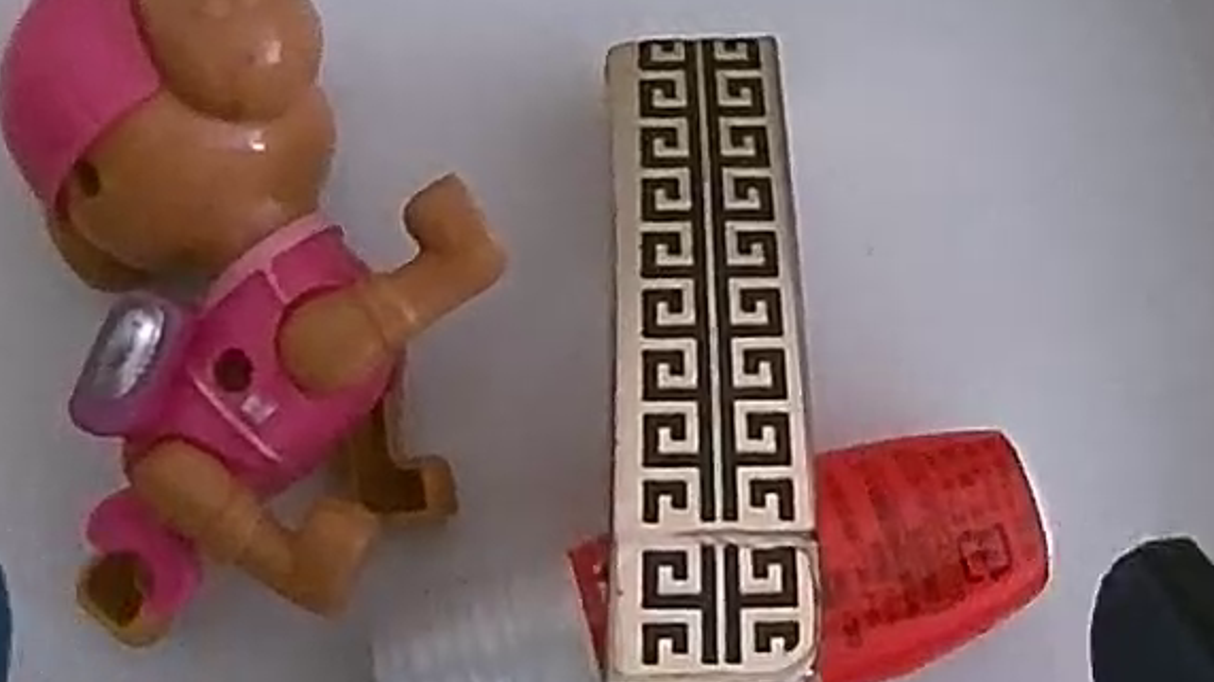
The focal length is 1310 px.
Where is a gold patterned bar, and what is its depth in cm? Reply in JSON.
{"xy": [711, 421], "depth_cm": 12.9}
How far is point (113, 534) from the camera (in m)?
0.139
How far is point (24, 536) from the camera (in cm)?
15.5
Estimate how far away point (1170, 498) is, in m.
0.155
